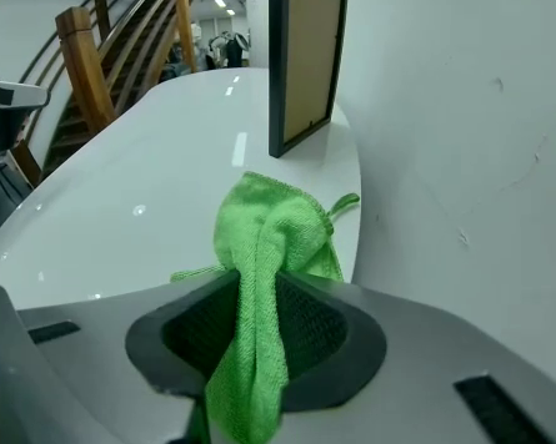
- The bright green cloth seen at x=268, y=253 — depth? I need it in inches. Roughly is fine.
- 4 in
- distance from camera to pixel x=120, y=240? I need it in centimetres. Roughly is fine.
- 14 cm
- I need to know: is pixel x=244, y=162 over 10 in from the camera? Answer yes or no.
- no
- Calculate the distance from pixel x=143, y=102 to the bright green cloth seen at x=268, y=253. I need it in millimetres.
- 593 mm
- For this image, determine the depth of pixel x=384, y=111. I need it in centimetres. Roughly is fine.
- 21 cm
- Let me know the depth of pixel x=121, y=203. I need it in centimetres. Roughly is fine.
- 16 cm
